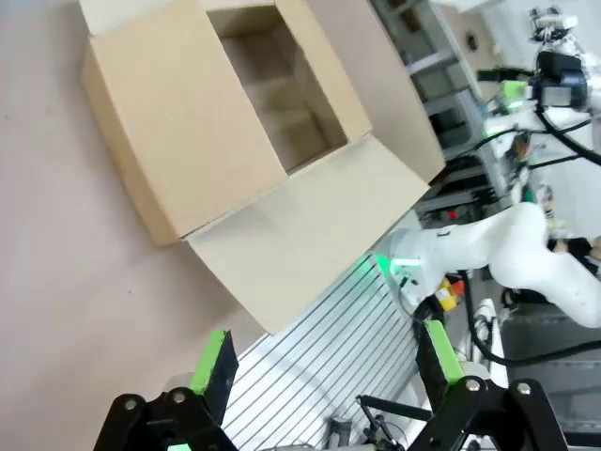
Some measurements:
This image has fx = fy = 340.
| farther from lens, the point at column 128, row 165 or the point at column 211, row 396 | The point at column 128, row 165. |
| the point at column 115, row 334 camera distance | 35.4 cm. |
| distance between the point at column 115, row 334 and the point at column 343, row 54 | 67.4 cm. |
| the point at column 290, row 147 depth from viewpoint | 54.2 cm. |
| the point at column 343, row 54 depth from viewpoint | 66.7 cm. |
